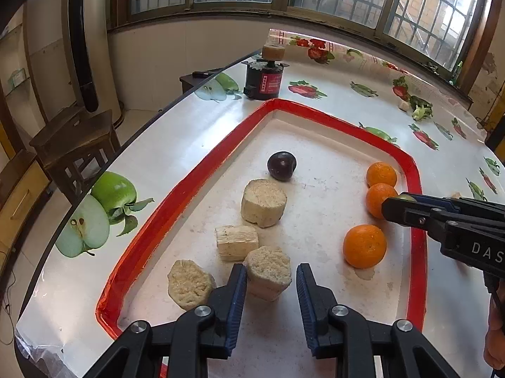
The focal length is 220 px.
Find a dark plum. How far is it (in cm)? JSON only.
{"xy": [282, 163], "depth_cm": 19.4}
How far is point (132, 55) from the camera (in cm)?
110.4
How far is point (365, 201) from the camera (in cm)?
21.0
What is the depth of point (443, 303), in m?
0.154
